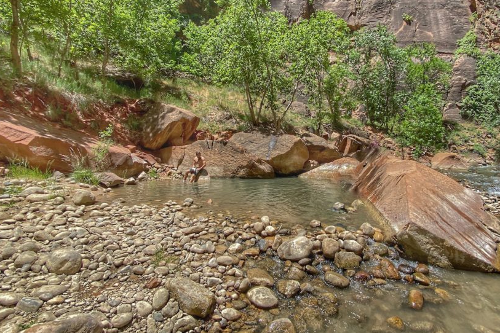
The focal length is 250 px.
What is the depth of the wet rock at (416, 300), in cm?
336.9
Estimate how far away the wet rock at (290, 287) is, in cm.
346.7
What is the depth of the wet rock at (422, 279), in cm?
382.6
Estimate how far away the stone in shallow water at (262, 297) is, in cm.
324.6
